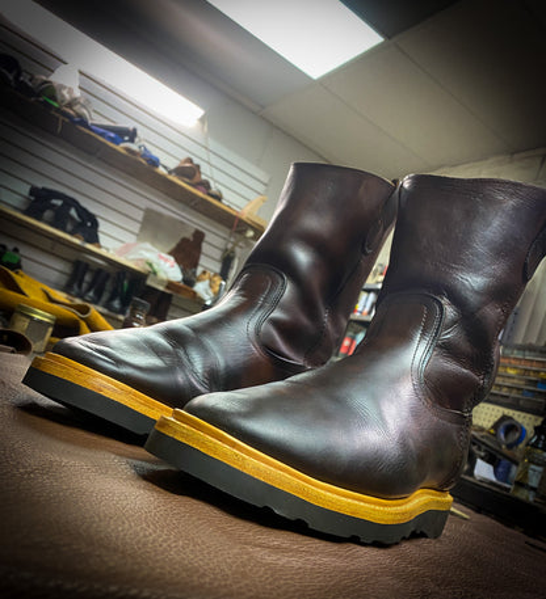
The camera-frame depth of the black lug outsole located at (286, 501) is 54 centimetres.
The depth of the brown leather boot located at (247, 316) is 71 centimetres.
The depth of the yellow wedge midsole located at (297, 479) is 54 centimetres.
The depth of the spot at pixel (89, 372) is 61 centimetres.
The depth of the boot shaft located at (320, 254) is 76 centimetres.
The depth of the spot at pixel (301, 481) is 55 centimetres.
